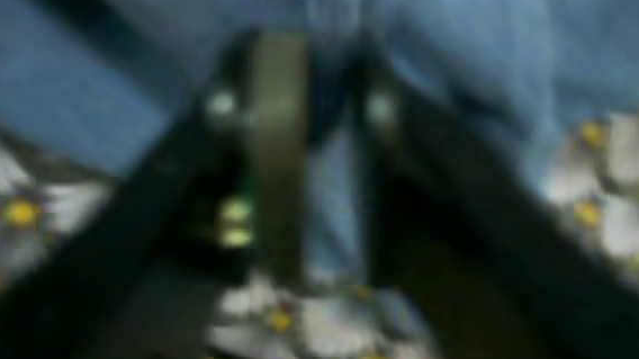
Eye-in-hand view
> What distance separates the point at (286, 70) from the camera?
9.2 cm
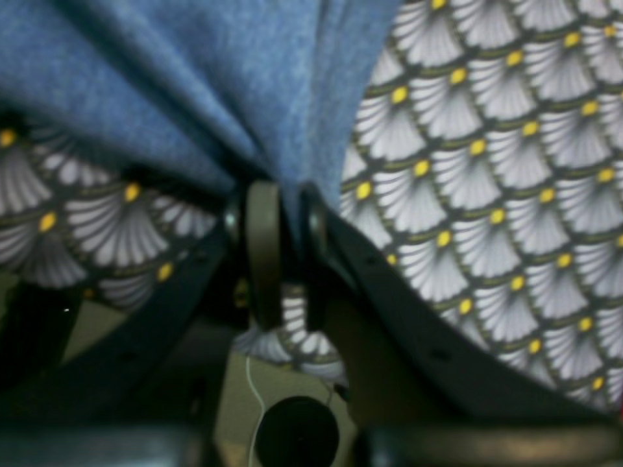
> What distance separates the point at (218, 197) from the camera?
12.1 cm
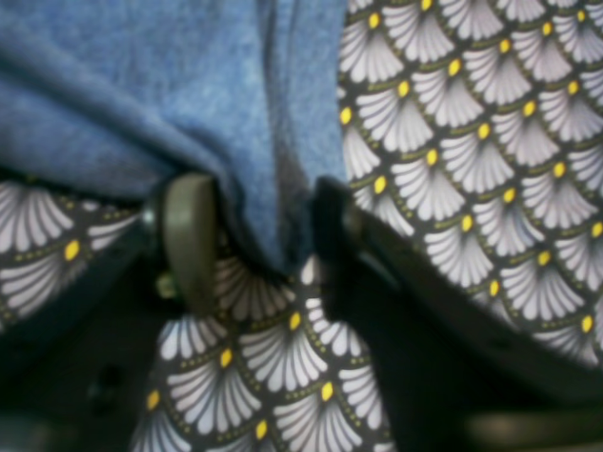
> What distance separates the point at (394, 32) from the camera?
13.9 cm
